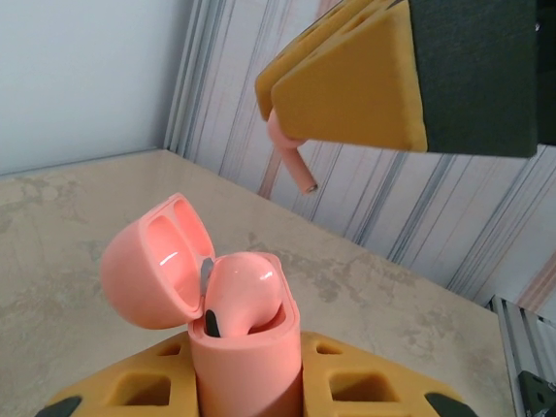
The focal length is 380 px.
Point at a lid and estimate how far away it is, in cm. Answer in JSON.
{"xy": [151, 261], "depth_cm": 6.3}
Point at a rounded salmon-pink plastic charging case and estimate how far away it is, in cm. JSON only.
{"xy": [248, 374], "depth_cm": 6.3}
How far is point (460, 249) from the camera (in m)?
0.674
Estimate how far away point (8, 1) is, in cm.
53.1
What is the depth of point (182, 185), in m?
0.699
